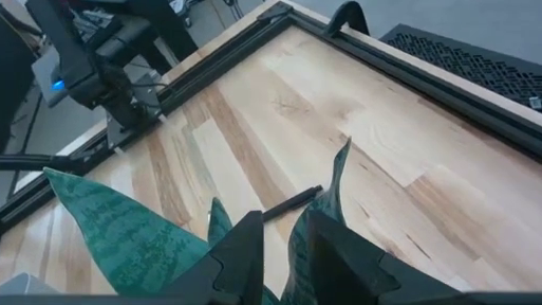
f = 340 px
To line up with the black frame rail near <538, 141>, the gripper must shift right.
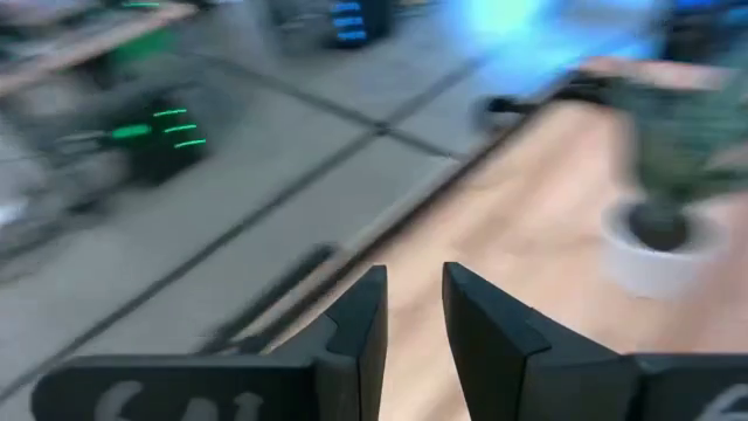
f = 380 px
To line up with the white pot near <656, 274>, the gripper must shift right.
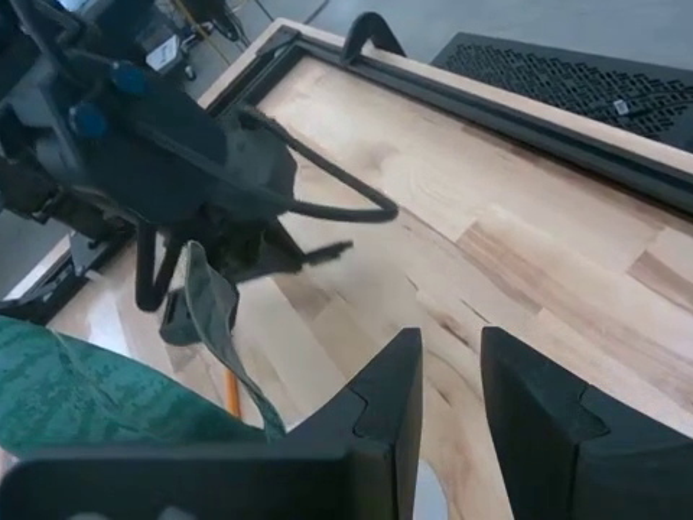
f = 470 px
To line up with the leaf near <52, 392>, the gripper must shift left.
